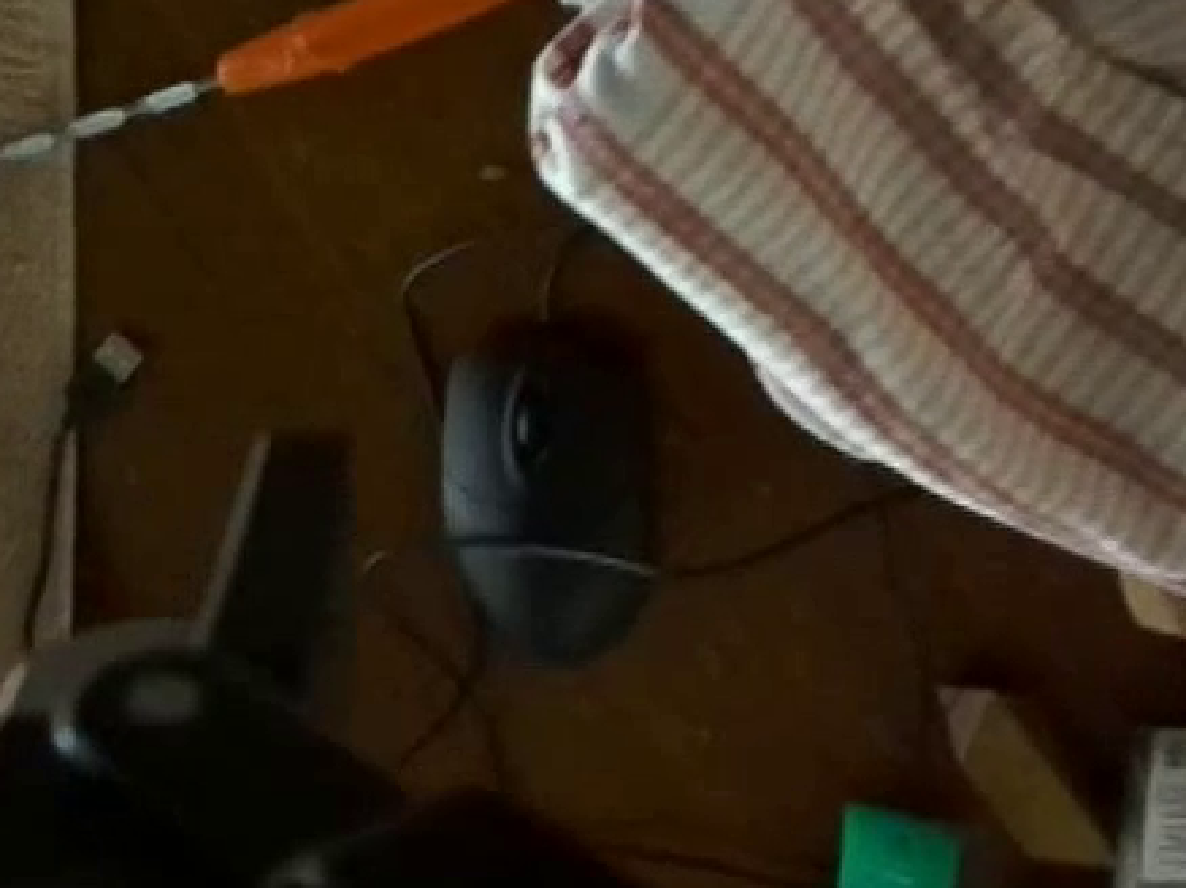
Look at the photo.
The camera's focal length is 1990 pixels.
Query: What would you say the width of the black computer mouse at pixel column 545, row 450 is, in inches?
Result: It measures about 2.3in.
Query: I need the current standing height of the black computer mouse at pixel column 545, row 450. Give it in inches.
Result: I'd say 1.5in.
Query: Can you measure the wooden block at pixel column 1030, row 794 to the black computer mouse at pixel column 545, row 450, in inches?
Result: Estimated: 6.6in.
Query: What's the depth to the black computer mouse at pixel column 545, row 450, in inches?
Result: 21.6in.
